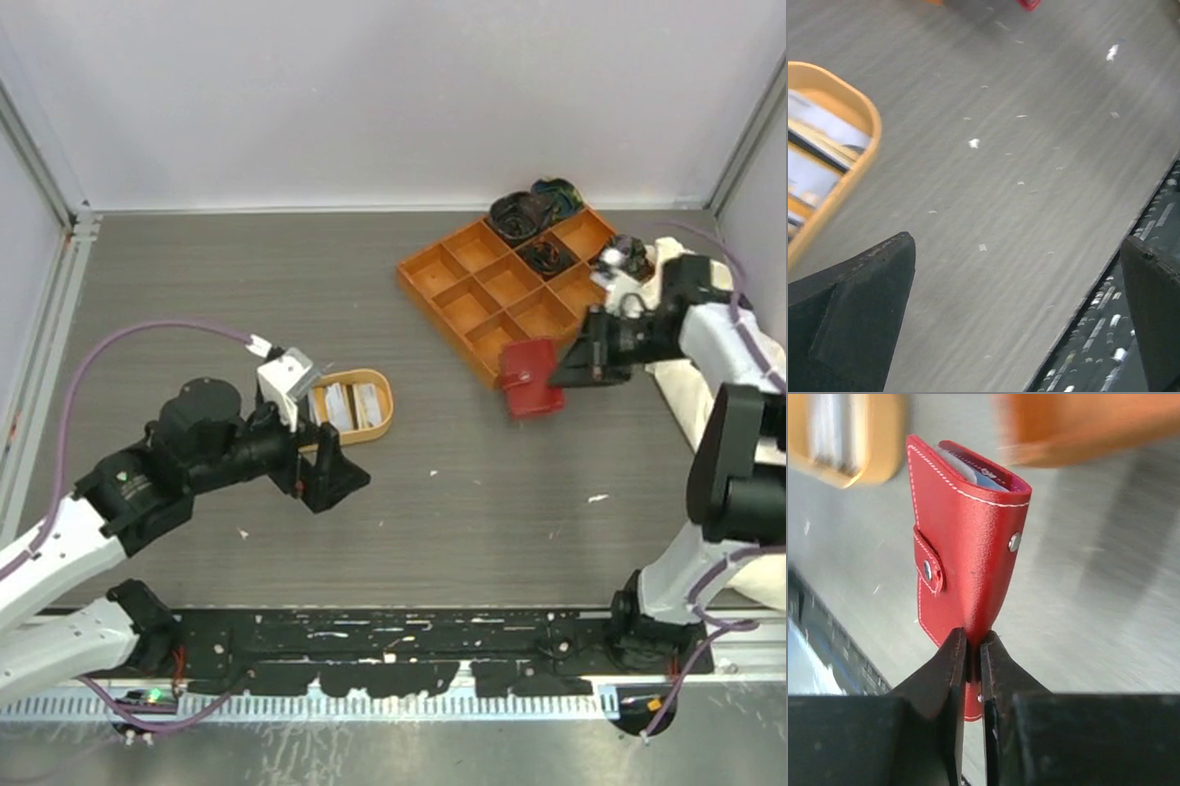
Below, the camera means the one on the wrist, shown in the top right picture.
**How much further along its pointing direction must the tool tip go to reach the level of the oval tan dish located at (868, 122) in cm? Digits only.**
16.6

**left or right to line up w/ the oval tan dish located at (868, 122)?**
left

